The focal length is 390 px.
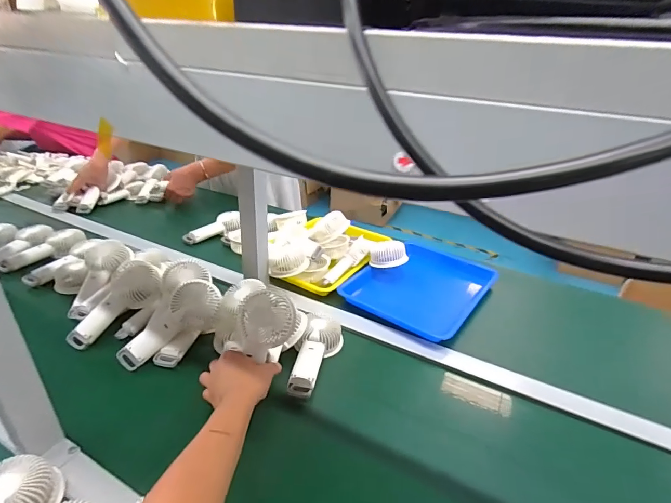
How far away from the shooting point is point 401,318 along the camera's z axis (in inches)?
30.60

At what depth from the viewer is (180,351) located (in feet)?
2.111

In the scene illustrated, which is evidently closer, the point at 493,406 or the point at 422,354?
the point at 493,406

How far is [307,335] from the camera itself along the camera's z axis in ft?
2.211

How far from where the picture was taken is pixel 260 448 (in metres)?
0.485

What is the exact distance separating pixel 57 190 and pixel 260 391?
3.507 feet

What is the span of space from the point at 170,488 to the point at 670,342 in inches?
48.38

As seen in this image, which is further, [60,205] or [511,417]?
[60,205]

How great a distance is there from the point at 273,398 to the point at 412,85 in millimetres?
460

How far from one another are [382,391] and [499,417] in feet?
0.600

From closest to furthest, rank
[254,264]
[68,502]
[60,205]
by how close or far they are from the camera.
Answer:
1. [68,502]
2. [254,264]
3. [60,205]

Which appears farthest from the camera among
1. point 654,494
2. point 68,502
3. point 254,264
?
point 254,264

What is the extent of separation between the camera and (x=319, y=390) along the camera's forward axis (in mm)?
660

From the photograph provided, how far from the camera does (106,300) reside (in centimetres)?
68.7

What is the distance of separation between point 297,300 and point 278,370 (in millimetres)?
228

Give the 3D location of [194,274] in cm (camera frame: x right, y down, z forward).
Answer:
(-25.6, 4.3, 70.9)

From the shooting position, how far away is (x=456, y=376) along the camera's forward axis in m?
0.648

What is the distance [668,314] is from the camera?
101.9 cm

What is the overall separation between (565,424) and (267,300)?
0.466 metres

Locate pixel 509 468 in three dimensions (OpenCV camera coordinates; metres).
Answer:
(0.244, 0.306, 0.548)

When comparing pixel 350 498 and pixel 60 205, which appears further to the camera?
pixel 60 205

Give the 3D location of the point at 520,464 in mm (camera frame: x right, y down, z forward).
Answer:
(258, 299, 545)

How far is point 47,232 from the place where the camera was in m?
0.968
